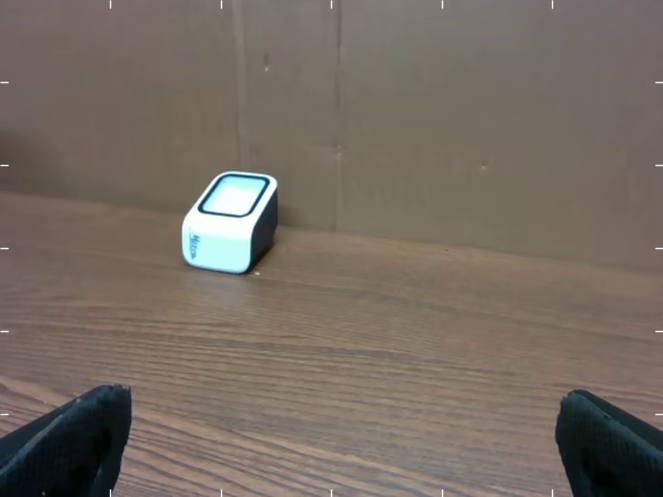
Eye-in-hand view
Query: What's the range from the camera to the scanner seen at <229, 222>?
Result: About 21 inches
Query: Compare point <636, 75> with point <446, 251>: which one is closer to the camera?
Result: Point <636, 75>
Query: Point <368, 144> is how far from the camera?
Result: About 23 inches
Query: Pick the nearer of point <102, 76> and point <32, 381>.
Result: Point <32, 381>
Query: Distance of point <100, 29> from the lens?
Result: About 25 inches
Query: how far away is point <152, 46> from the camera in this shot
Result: About 25 inches
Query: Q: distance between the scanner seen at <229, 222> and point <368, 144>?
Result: About 8 inches
